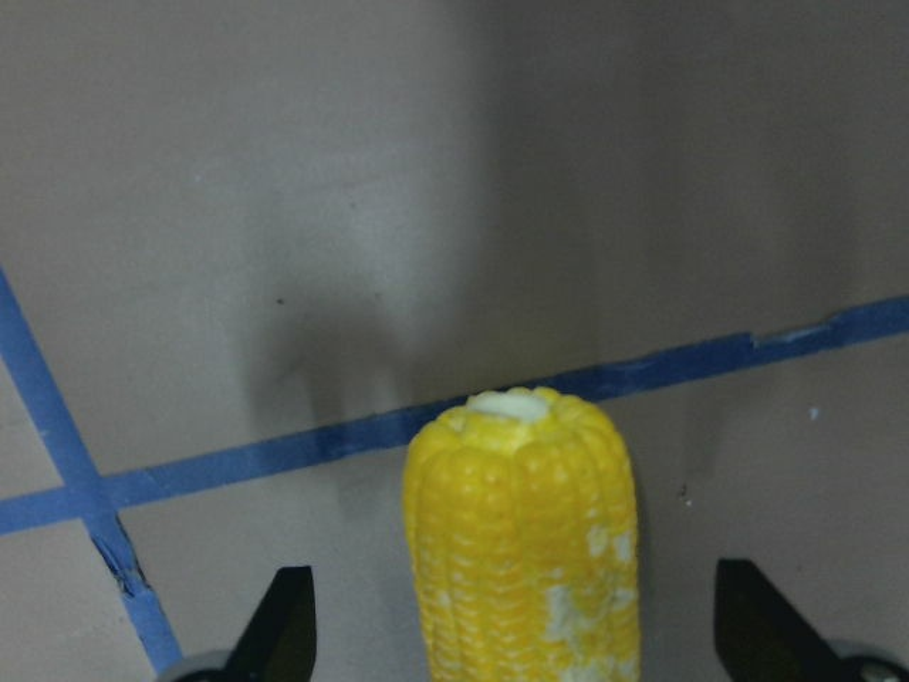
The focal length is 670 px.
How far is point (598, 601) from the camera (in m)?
0.150
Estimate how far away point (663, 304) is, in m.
0.171
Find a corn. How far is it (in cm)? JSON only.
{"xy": [521, 515], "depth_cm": 14.2}
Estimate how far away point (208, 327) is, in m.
0.171
